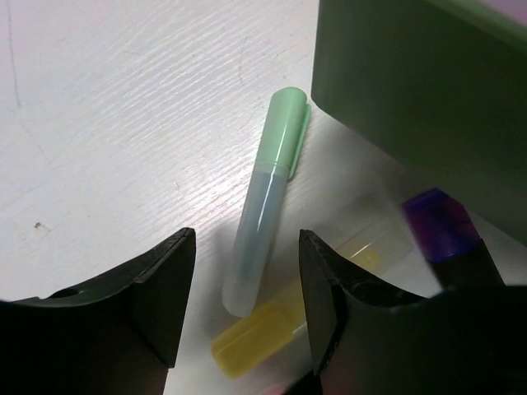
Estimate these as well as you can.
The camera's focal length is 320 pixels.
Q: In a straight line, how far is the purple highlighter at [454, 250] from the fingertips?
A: 4 in.
